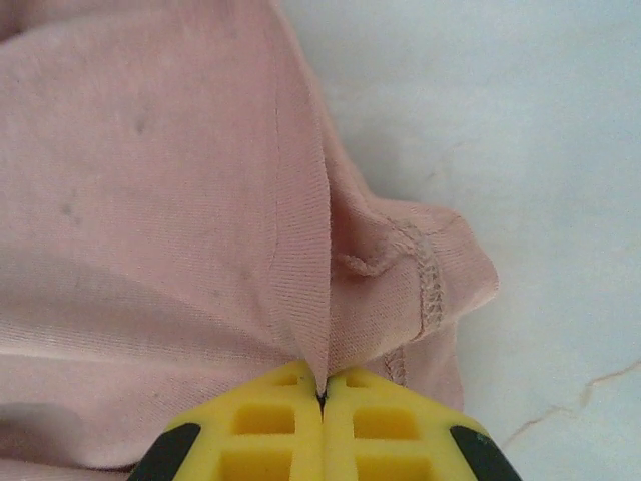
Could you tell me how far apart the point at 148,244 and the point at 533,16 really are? A straight line from the point at 148,244 to the point at 533,16 would be 13.6 cm long.
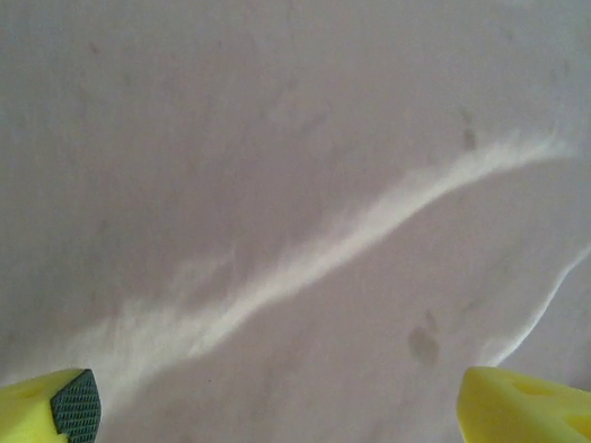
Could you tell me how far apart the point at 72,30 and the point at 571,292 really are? A straight line from the point at 72,30 to the point at 571,292 would be 34.8 cm long.
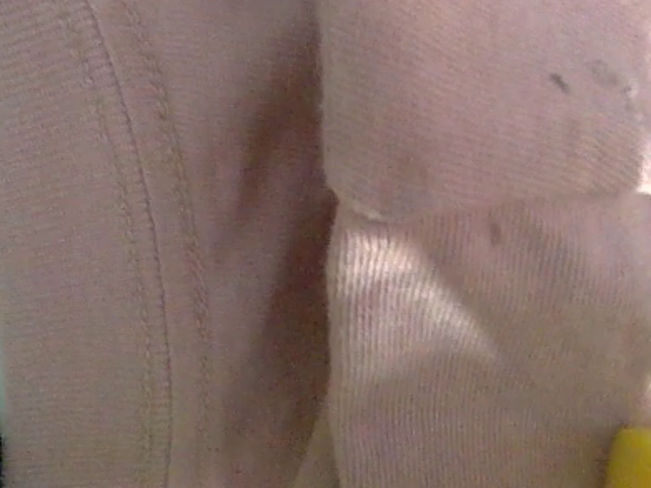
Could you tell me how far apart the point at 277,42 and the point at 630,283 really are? A straight line from the point at 277,42 to the point at 630,283 would be 5.5 cm long.
